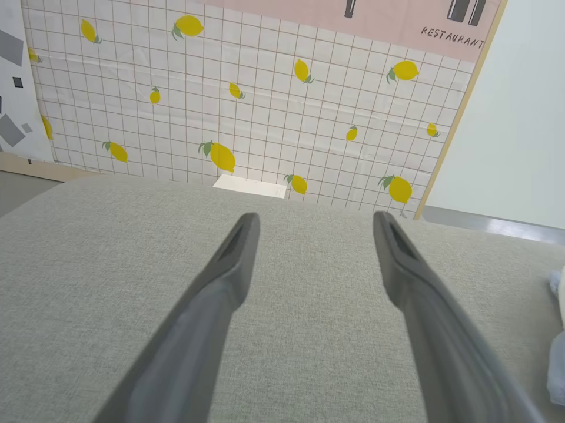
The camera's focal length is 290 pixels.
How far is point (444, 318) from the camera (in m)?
0.064
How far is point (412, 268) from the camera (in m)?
0.077
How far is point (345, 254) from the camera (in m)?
0.329
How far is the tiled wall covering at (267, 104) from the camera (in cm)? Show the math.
Real span ≈ 124.6 cm
Opposite edges: (33, 69), (447, 132)
Span in pixels = √((447 - 33)² + (132 - 69)²) = 419 px
Distance = focal length × real span / span in pixels = 290 × 124.6 / 419 = 86.2 cm
